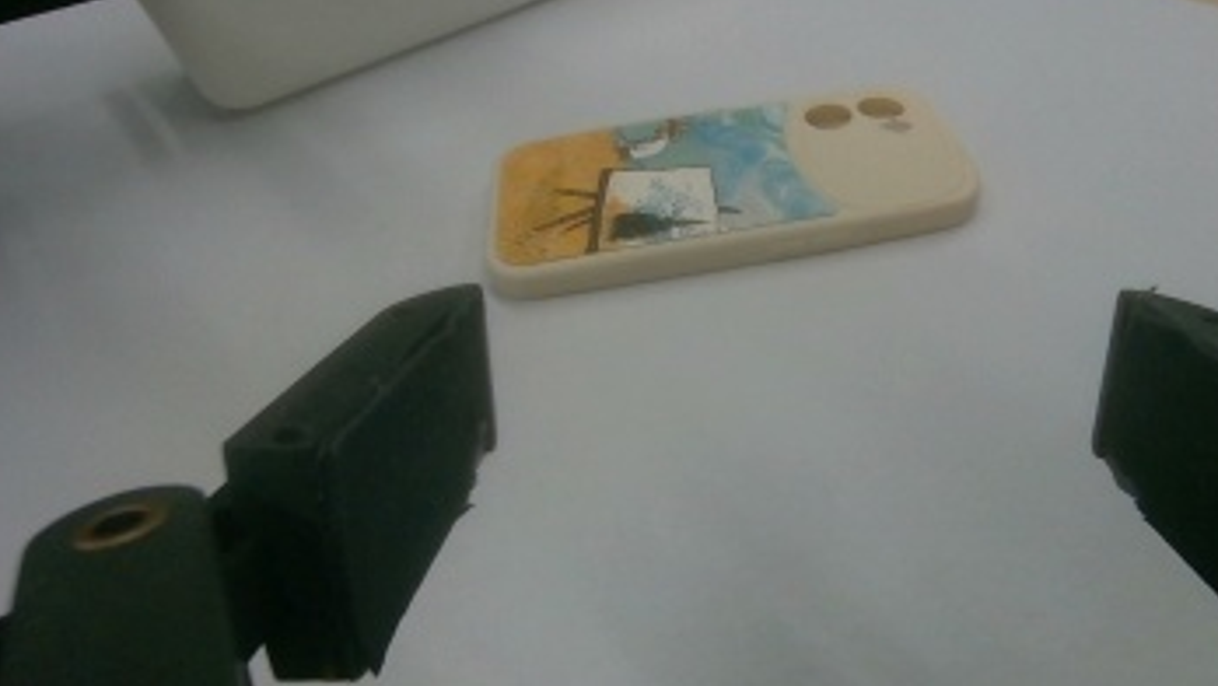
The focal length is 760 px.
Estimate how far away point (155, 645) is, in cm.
4.8
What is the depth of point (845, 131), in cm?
28.0
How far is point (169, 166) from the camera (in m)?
0.313
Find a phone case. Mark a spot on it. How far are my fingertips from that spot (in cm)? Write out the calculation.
Where the fingertips would meet: pixel (782, 331), depth ≈ 11.2 cm
Phone case: pixel (715, 190), depth ≈ 25.8 cm
Forward = object depth − fingertip depth = 25.8 − 11.2 = 14.6 cm
Right of the fingertips ≈ -1.1 cm
Down from the fingertips ≈ -3.7 cm
Straight-line distance = √(forward² + right² + down²) = √(14.6² + (-1.1)² + (-3.7)²) = 15.1 cm
